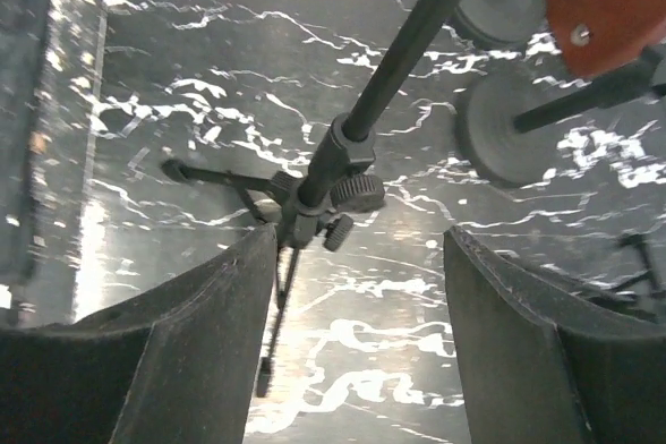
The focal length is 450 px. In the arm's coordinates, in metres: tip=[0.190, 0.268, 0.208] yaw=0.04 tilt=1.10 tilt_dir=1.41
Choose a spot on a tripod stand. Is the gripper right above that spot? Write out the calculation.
Tripod stand: pixel (335, 187)
Going straight down, the gripper lands at: (295, 247)
Offset right in the image ≈ 0.002 m
Offset up in the image ≈ 0.022 m
Image right, in the arm's axes = (cos(yaw), sin(yaw)) = (cos(0.04), sin(0.04)) = (0.999, 0.040)
Image up, in the arm's axes = (-sin(yaw), cos(yaw)) = (-0.040, 0.999)
Move = offset right * image right + offset up * image up = 0.002 * (0.999, 0.040) + 0.022 * (-0.040, 0.999) = (0.001, 0.022) m
Target = tip + move = (0.190, 0.268) + (0.001, 0.022) = (0.191, 0.290) m
Length of the move = sqrt(0.001^2 + 0.022^2) = 0.022 m
Lined up (within 0.02 m)? 0.022 >= 0.02, so no
